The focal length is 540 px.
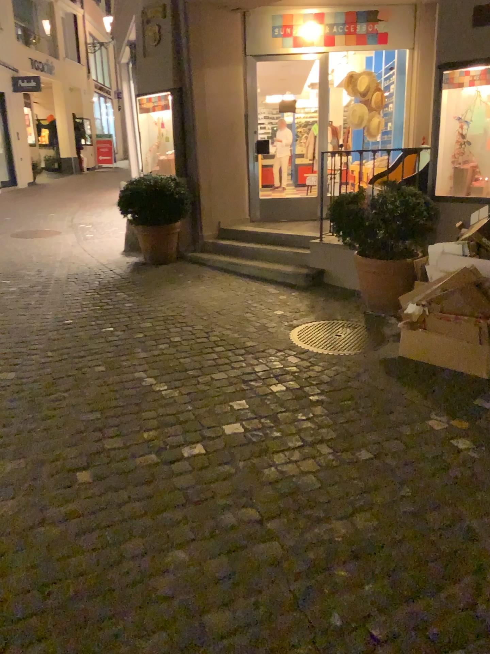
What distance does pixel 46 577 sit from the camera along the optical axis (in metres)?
1.80

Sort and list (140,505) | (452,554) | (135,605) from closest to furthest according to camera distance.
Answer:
(135,605), (452,554), (140,505)

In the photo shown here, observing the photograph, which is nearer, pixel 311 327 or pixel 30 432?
pixel 30 432

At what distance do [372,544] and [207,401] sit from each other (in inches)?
52.1

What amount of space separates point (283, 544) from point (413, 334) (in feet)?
6.55

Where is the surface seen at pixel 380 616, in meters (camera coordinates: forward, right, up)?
(1.66, 0.42, -0.91)

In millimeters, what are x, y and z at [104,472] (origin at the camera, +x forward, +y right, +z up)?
(2389, -615, -674)

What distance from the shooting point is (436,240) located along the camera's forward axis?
14.4 feet

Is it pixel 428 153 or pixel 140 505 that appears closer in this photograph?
pixel 140 505

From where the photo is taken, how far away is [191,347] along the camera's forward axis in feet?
12.5

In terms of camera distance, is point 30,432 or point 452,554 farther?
point 30,432

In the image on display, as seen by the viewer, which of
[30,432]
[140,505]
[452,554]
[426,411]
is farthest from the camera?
[426,411]

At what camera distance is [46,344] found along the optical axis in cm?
387

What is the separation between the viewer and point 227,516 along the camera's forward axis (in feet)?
6.93

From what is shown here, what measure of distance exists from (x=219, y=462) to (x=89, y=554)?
0.73 m

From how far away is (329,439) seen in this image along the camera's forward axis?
265 cm

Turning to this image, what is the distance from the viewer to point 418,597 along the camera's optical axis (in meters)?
1.72

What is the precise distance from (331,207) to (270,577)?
10.5ft

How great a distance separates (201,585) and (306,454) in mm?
892

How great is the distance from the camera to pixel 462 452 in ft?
8.32

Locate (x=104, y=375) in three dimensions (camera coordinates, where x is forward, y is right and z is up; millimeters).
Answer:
(3354, -864, -345)

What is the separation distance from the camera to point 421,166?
4590 millimetres

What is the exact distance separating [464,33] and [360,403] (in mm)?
2862
